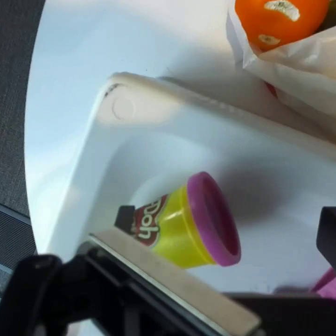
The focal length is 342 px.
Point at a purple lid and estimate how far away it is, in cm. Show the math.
Pixel: (210, 219)
Edges: (195, 174), (231, 264)
Span in the image = √((231 − 195)² + (264 − 174)²) = 97 px
Physical span ≈ 4.7 cm
Distance = focal length × physical span / span in the image = 342 × 4.7 / 97 = 16.6 cm
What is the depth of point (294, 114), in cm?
32.6
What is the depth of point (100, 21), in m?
0.347
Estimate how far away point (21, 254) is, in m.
1.244
